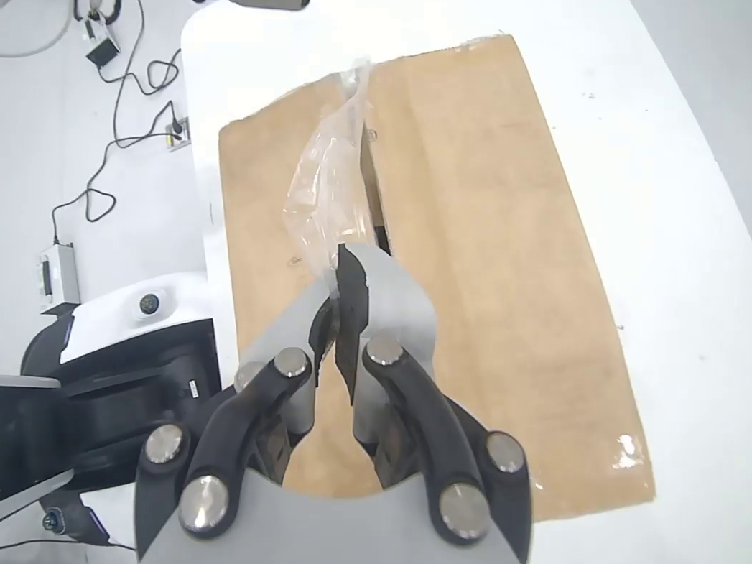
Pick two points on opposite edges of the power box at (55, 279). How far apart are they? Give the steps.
Real size ≈ 13.7 cm
Edge pixels: (39, 280), (76, 278)
Apparent size = √((76 − 39)² + (280 − 278)²) = 37 px
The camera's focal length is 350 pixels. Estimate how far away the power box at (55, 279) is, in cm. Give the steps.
Distance = focal length × real size ÷ apparent size = 350 × 13.7 ÷ 37 = 129.6 cm
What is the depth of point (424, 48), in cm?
43.6
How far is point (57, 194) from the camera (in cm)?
137.4
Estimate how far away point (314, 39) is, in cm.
47.9
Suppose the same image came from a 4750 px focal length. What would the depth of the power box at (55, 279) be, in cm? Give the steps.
Distance = focal length × real size ÷ apparent size = 4750 × 13.7 ÷ 37 = 1758.8 cm
